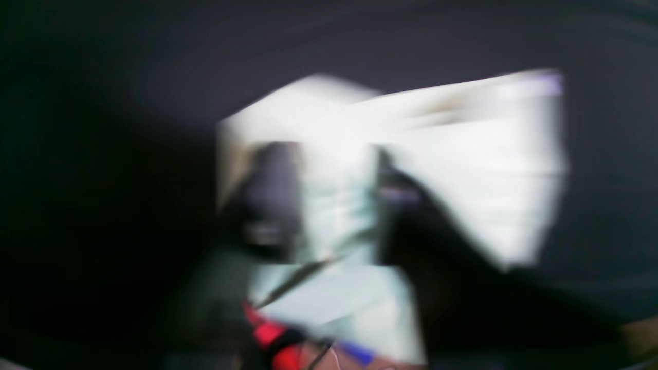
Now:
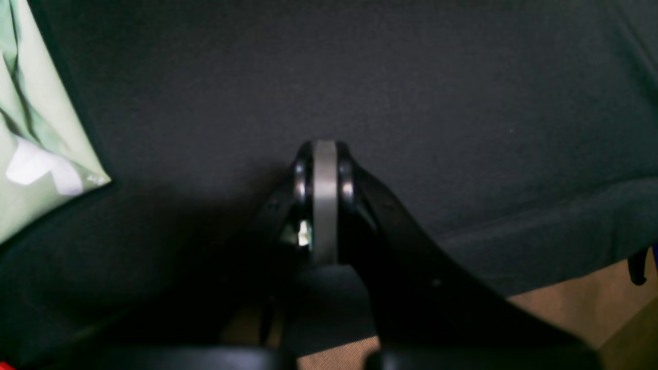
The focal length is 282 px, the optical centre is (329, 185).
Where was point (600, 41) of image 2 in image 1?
out of view
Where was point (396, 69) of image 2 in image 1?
[618, 168]
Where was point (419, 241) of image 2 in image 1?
on the gripper
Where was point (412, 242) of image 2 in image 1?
on the gripper
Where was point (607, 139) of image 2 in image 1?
out of view
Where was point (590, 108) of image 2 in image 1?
out of view
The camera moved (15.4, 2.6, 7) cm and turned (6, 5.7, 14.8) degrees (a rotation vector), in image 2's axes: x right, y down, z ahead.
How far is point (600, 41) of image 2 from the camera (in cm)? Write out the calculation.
Same point in image 1: out of view, so can't triangulate
Depth: about 18.2 cm
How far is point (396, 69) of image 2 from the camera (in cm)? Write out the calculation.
Same point in image 1: (618, 168)
Lens distortion: small
Corrected for the turn = (618, 168) rotated by (-6, -5.7, -14.8) degrees = (554, 135)
Parallax in x = 554 - 396 = 158 px
Pixels from centre = 554 - 329 = 225 px
Depth = (focal length * move right - pixels from centre * move ahead) / parallax = (282 * 15.4 - 225 * 7) / 158 = (4342.8 - 1575) / 158 = 2767.8 / 158 = 17.5 cm
